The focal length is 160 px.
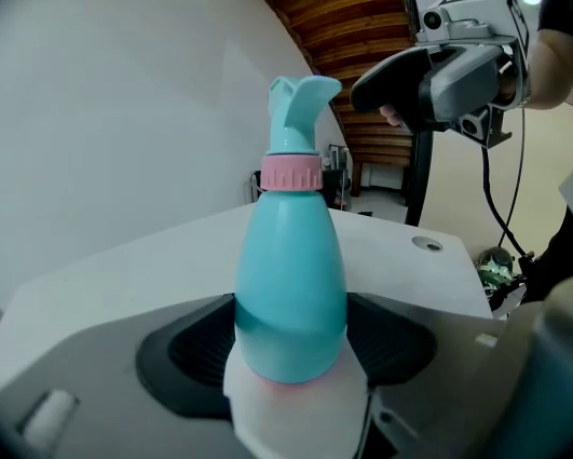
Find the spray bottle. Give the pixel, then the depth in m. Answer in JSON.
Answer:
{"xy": [289, 291], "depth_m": 0.066}

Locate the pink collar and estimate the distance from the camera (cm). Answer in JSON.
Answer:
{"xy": [292, 173], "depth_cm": 6.3}

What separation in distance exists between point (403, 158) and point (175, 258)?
3.41 metres

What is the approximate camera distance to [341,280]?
0.07m

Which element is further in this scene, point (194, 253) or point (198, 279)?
point (194, 253)

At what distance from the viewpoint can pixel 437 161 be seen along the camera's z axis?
1.02m

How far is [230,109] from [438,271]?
4.466 feet

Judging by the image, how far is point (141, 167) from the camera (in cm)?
68.2

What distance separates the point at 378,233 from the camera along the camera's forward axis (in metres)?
0.32

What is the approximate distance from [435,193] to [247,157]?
1675 mm

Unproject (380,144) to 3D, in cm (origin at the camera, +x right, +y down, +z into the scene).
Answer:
(159.4, -143.0, 230.9)

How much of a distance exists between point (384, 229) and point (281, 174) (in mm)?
353

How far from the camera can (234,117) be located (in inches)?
39.72

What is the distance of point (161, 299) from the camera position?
169 mm

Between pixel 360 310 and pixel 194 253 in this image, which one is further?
pixel 194 253

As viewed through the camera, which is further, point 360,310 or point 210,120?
point 210,120

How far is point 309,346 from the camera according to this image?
0.240ft

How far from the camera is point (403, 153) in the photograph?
227.4 cm

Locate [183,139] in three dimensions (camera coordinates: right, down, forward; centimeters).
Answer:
(-62.5, -53.0, 81.1)
